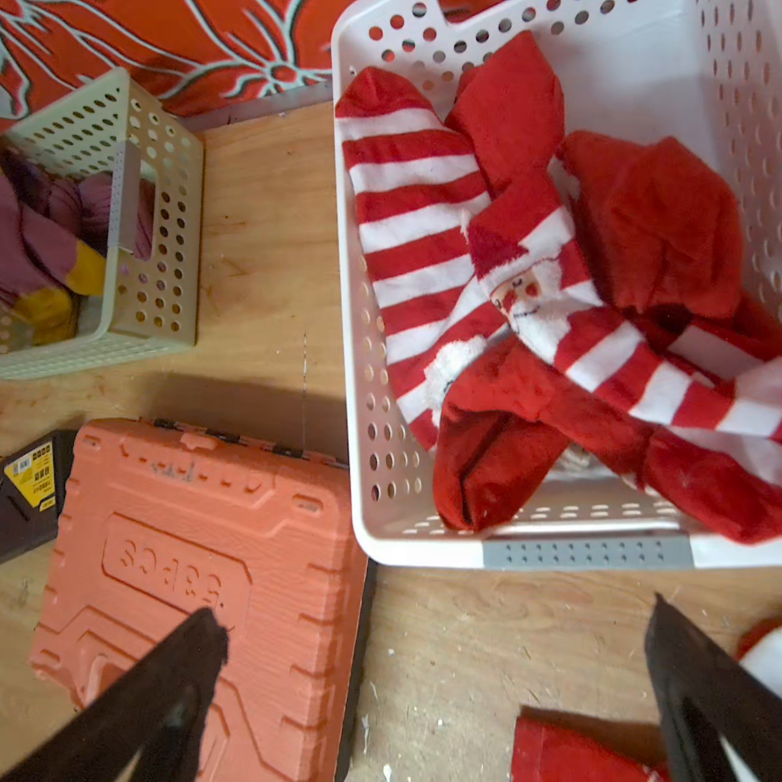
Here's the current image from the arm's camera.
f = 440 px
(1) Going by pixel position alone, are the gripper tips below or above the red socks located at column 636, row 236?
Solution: The gripper tips appear below the red socks located at column 636, row 236 in the image.
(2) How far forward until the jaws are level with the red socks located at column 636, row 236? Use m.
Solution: Still 0.124 m.
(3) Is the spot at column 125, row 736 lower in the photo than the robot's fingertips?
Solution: Yes.
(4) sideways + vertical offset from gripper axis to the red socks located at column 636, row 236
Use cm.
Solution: Move 8.1 cm right and 5.7 cm up.
